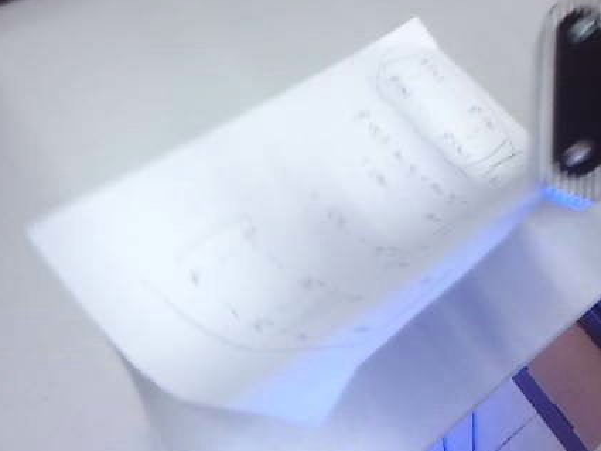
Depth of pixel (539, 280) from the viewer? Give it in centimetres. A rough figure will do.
approximately 37 cm

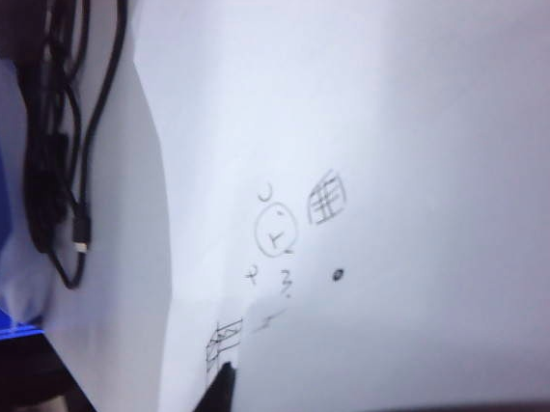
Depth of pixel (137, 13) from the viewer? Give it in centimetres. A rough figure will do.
approximately 21 cm

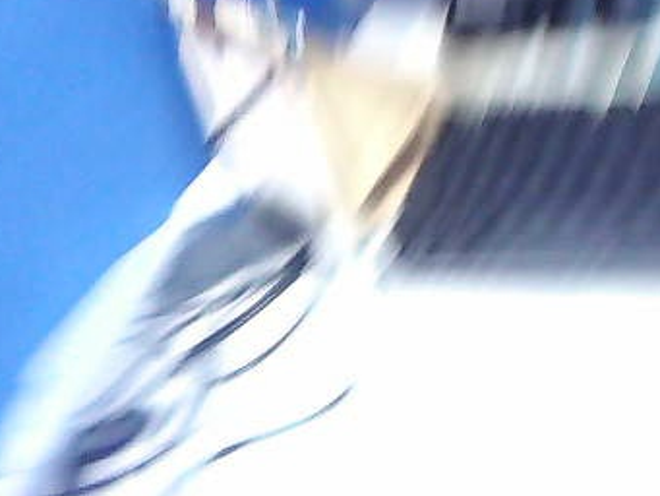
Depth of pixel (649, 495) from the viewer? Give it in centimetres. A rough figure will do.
approximately 35 cm

